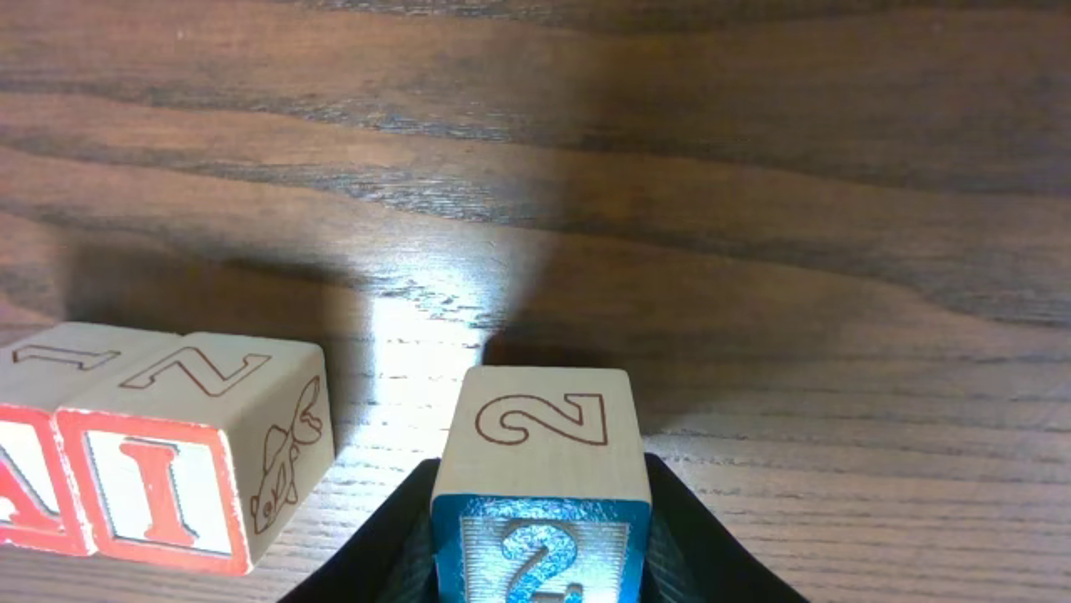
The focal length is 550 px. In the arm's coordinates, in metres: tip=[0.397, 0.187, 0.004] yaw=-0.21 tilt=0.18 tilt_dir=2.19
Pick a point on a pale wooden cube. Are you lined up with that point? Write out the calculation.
Pale wooden cube: at (76, 354)
Where the gripper would land: (529, 498)
Gap right in the image ~ -0.087 m
Gap up in the image ~ 0.020 m
Image right, in the arm's axes = (cos(yaw), sin(yaw)) = (cos(-0.21), sin(-0.21)) = (0.978, -0.208)
Image up, in the arm's axes = (-sin(yaw), cos(yaw)) = (0.208, 0.978)
Move = gap right * image right + gap up * image up = -0.087 * (0.978, -0.208) + 0.020 * (0.208, 0.978) = (-0.081, 0.038) m
Target = tip + move = (0.397, 0.187) + (-0.081, 0.038) = (0.316, 0.225) m
Distance to move = sqrt((-0.081)**2 + 0.038**2) = 0.089 m
Lined up (within 0.02 m)? 0.089 >= 0.02, so no
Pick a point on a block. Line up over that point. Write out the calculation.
Block: at (541, 496)
Where the gripper would land: (529, 498)
Gap right in the image ~ 0.004 m
Gap up in the image ~ 0.015 m
Image right, in the arm's axes = (cos(yaw), sin(yaw)) = (cos(-0.21), sin(-0.21)) = (0.978, -0.208)
Image up, in the arm's axes = (-sin(yaw), cos(yaw)) = (0.208, 0.978)
Move = gap right * image right + gap up * image up = 0.004 * (0.978, -0.208) + 0.015 * (0.208, 0.978) = (0.007, 0.014) m
Target = tip + move = (0.397, 0.187) + (0.007, 0.014) = (0.404, 0.201) m
Distance to move = sqrt(0.007**2 + 0.014**2) = 0.016 m
Already lined up (within 0.02 m)? 0.016 < 0.02, so yes
